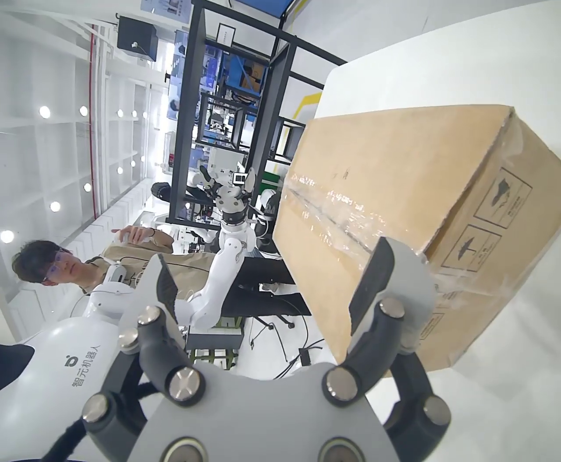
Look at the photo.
what depth is the surface at (430, 129) at
The camera is 155 millimeters from the surface at (430, 129).
the camera and the surface at (379, 223) less than 80 millimeters apart? (Y/N)
N
Taking 200 millimeters as the threshold, is the surface at (88, 378) beyond it from the camera? (Y/N)
Y
